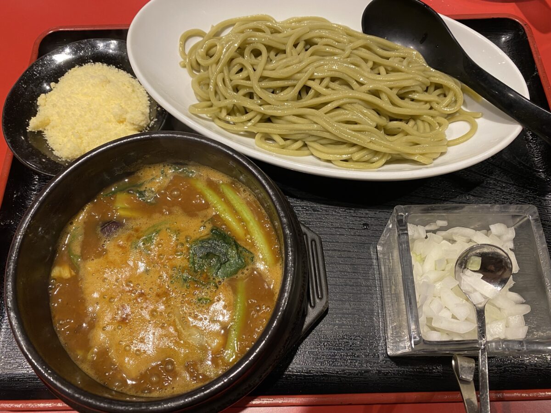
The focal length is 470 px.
**Question:** Width across the chopped onion, please.
**Answer:** 0.072 m

**Question:** What's the physical length of the green noodle?
**Answer:** 0.228 m

**Question:** I'm wondering how far the yellow grated cheese seen at [91, 109] is from the green noodle seen at [323, 90].
**Answer:** 0.170 m

**Question:** Roughly how long would you say the yellow grated cheese is?
**Answer:** 0.088 m

**Question:** Quick question, how long is the green vegetable strip seen at [236, 322]?
**Answer:** 0.043 m

**Question:** What's the range from the camera to the chopped onion?
**Answer:** 0.285 m

